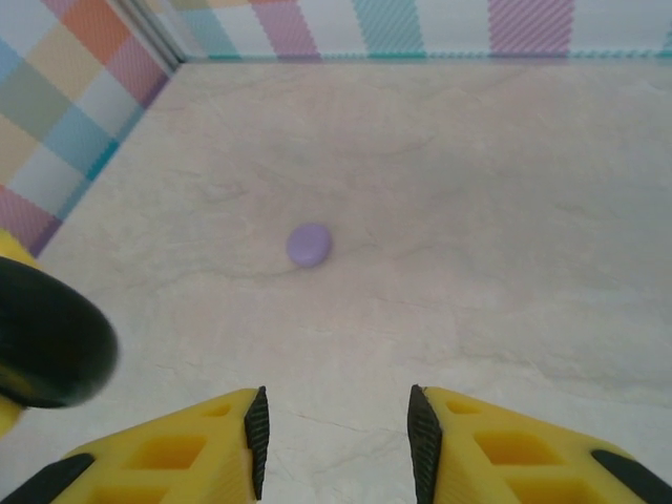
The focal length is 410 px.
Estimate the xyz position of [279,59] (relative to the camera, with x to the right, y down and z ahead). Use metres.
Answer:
(-0.085, -0.320, 0.678)

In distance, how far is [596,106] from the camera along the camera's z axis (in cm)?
41.5

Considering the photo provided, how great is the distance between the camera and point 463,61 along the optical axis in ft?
1.697

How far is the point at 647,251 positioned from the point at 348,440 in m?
0.293

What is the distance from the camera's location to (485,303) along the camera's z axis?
0.361 metres

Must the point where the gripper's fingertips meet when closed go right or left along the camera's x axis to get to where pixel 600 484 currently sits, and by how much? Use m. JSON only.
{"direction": "right", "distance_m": 0.034}

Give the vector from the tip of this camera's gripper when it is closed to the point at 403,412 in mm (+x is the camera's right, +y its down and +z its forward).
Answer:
(59, 97, 250)

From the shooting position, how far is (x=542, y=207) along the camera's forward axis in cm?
38.5

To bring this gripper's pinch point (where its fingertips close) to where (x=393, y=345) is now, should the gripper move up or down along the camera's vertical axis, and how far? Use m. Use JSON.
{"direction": "down", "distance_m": 0.049}

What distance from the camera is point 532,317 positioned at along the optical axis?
1.122 feet

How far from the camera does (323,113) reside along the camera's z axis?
0.559m

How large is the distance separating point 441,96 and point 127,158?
0.510 metres

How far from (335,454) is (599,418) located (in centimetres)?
20.2

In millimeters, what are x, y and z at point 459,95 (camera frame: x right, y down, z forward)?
(153, -189, 489)

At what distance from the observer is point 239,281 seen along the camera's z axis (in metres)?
0.472

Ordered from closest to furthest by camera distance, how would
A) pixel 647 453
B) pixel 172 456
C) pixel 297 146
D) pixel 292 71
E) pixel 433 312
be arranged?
pixel 172 456, pixel 647 453, pixel 433 312, pixel 297 146, pixel 292 71

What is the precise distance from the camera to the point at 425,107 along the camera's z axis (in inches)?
19.64

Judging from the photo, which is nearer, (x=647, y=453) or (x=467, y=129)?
(x=647, y=453)

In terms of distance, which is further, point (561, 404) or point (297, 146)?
point (297, 146)

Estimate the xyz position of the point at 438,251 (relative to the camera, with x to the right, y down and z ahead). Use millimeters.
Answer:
(104, -2, 402)

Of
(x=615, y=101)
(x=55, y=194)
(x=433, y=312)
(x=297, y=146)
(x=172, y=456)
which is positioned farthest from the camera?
(x=55, y=194)

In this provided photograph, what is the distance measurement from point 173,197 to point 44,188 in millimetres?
272

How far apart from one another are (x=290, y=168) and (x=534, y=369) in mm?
360

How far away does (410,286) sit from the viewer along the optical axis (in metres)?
0.395

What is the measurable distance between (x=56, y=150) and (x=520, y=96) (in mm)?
708

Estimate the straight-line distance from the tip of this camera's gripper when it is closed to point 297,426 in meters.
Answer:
0.302

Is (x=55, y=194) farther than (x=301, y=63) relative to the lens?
Yes
